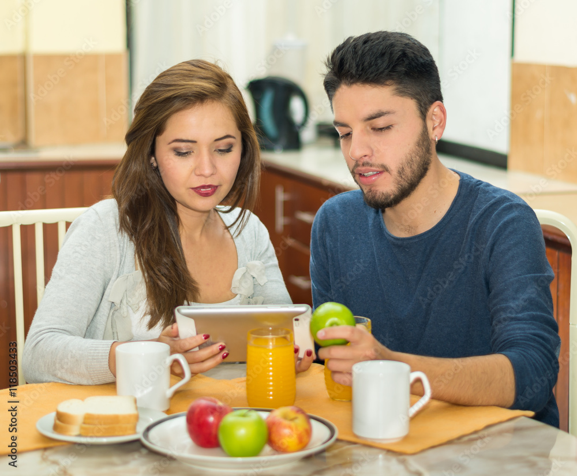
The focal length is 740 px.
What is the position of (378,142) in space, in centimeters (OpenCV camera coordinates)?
(17, -19, 144)

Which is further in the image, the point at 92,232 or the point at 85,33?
the point at 85,33

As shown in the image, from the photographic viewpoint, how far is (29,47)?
3344 mm

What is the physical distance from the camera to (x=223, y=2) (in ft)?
11.7

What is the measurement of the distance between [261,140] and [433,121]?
191 centimetres

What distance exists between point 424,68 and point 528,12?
121cm

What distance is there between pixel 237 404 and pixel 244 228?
0.65m

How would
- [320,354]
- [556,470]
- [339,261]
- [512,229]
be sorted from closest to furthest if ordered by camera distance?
[556,470], [320,354], [512,229], [339,261]

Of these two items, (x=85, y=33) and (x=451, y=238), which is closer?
(x=451, y=238)

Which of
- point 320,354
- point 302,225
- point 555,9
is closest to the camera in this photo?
point 320,354

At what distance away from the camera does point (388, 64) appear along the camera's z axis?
1425mm

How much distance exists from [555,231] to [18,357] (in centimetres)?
132

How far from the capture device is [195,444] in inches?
37.3

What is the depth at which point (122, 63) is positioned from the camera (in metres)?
3.52

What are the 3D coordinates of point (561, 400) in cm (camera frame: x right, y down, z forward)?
(73, 43, 197)

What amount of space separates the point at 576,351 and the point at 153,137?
94 cm

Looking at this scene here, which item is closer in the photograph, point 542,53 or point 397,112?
point 397,112

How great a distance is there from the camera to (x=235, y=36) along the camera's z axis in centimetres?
364

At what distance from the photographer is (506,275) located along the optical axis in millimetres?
1298

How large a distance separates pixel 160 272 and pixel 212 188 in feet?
0.67

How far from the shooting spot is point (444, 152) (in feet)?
11.1

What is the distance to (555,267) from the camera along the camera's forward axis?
1925 mm

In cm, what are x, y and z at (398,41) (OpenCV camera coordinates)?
(22, -38, 144)
